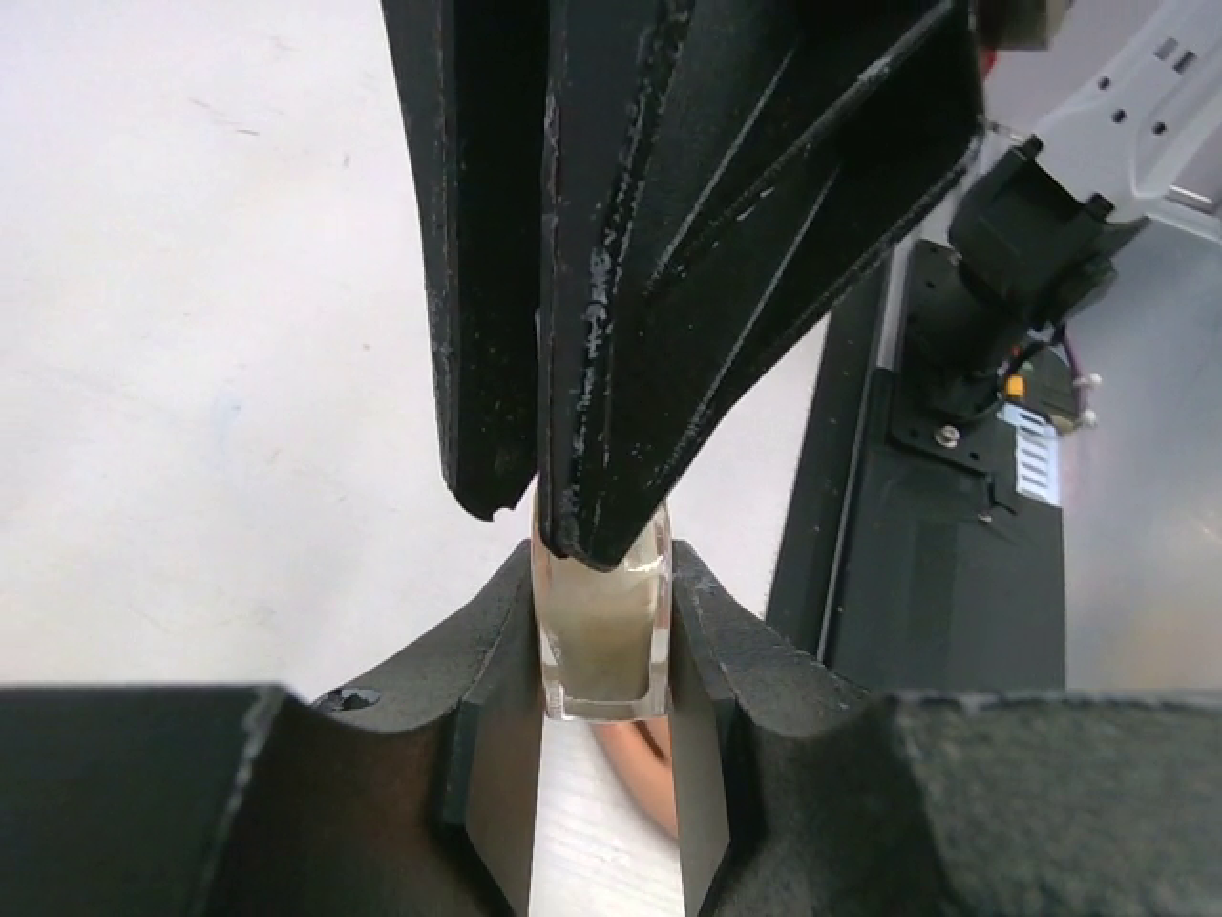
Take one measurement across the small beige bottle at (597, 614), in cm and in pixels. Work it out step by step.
True span ≈ 2.0 cm
Edges: (536, 618), (672, 611)
Span in the image = √((672 - 536)² + (618 - 611)²) = 136 px
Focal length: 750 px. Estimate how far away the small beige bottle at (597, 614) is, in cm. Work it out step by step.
Depth = focal length × true span / span in the image = 750 × 2.0 / 136 = 11.0 cm
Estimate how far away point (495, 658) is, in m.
0.089
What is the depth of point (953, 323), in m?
0.474
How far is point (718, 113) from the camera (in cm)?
8.1
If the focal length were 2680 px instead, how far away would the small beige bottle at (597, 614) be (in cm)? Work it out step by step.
Depth = focal length × true span / span in the image = 2680 × 2.0 / 136 = 39.4 cm
